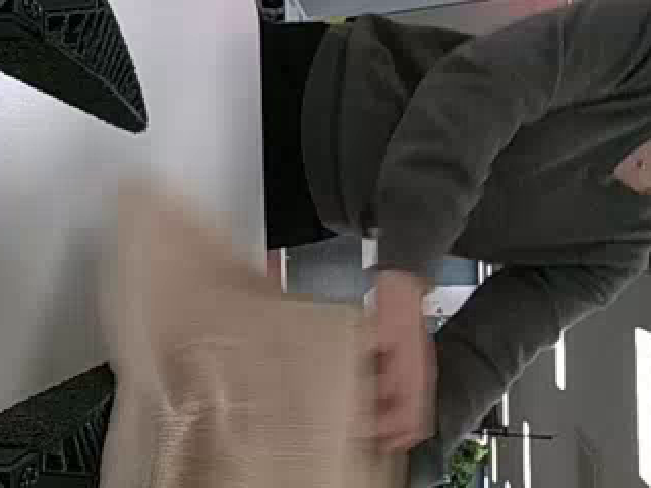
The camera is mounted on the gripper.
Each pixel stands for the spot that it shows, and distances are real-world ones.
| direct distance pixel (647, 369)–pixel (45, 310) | 170 in |
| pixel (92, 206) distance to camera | 11 in |
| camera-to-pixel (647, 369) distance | 137 in |
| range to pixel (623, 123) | 25 in |
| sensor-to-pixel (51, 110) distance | 10 in |
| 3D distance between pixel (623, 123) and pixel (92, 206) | 28 in |
